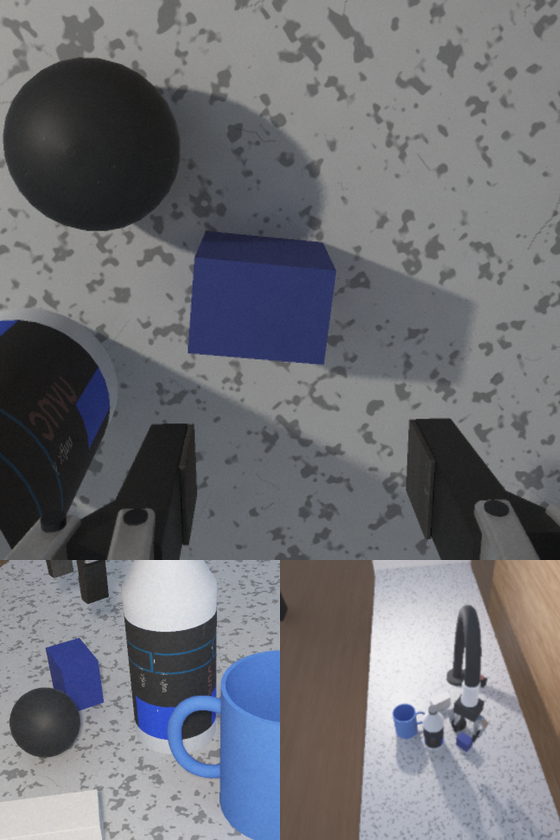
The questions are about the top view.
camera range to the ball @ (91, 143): 0.187 m
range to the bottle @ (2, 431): 0.177 m
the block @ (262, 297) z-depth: 0.212 m
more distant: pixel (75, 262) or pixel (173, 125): pixel (75, 262)
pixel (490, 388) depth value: 0.274 m
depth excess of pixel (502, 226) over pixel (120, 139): 0.065 m
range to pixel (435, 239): 0.256 m
